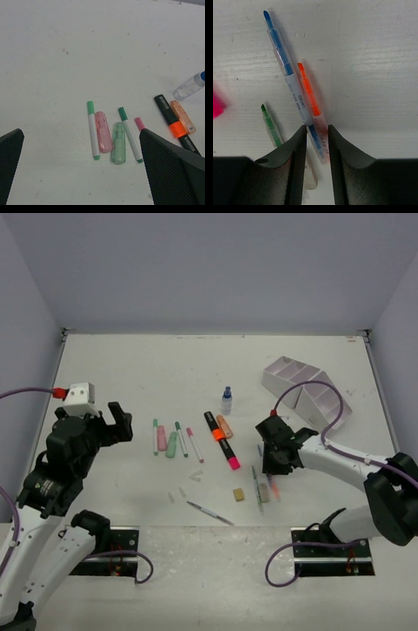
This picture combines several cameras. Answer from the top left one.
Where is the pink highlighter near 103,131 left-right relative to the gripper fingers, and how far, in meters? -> About 0.037 m right, I think.
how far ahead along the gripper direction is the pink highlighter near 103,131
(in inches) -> Looks like 5.9 in.
